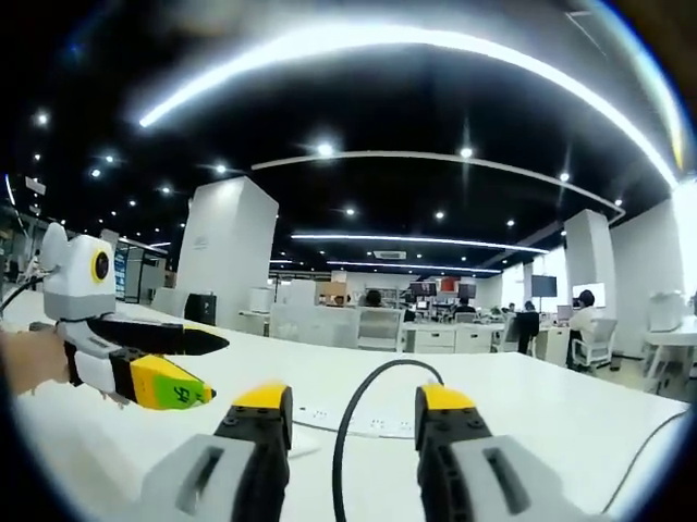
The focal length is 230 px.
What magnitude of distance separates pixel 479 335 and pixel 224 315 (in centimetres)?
270.4

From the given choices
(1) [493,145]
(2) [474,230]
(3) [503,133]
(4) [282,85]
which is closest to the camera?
(4) [282,85]

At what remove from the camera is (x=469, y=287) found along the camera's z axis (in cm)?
462.1

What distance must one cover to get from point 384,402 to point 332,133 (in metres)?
2.78

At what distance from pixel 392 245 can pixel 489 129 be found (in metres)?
3.18

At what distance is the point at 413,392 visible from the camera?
1.334ft

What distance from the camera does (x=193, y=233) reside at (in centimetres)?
249.7

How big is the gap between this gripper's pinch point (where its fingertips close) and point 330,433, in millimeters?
190

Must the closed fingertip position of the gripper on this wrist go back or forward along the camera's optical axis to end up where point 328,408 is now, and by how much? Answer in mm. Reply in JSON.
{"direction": "forward", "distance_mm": 189}

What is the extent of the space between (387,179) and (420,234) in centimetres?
198.8

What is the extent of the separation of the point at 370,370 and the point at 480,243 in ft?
15.94

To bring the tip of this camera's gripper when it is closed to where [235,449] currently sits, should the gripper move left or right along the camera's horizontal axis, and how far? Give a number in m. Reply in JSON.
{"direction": "left", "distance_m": 0.045}

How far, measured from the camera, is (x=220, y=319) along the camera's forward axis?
90.31 inches

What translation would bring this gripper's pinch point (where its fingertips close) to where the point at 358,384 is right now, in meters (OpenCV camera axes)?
(0.004, 0.175, 0.320)

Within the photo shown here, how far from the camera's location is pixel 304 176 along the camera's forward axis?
332.4cm

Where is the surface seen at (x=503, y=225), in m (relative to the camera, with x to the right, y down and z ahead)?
(3.220, -1.060, 4.031)

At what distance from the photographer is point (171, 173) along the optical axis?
2.61 meters

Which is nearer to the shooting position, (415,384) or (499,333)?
(415,384)

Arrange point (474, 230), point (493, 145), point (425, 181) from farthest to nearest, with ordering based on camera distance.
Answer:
point (474, 230)
point (425, 181)
point (493, 145)

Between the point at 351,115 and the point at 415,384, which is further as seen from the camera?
the point at 351,115

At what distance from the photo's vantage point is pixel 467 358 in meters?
0.69

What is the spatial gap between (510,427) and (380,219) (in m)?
4.55

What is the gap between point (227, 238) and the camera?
2386 mm

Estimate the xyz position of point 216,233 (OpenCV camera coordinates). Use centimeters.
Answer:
(-165.1, -51.6, 242.1)

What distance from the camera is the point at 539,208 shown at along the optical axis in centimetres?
308.1

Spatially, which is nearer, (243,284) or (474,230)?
(243,284)

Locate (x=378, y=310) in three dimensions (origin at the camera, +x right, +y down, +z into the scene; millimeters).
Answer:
(232, 306, 1985)
